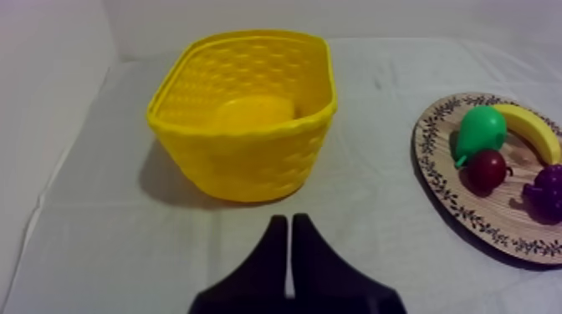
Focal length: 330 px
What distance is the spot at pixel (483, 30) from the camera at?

It's about 0.654 metres away.

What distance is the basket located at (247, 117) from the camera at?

It's about 0.470 metres away.

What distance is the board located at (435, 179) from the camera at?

It's about 0.352 metres away.

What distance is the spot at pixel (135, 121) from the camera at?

It's about 0.493 metres away.

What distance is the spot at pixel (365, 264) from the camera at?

It's about 0.296 metres away.

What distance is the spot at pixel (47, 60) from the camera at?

It's about 0.406 metres away.

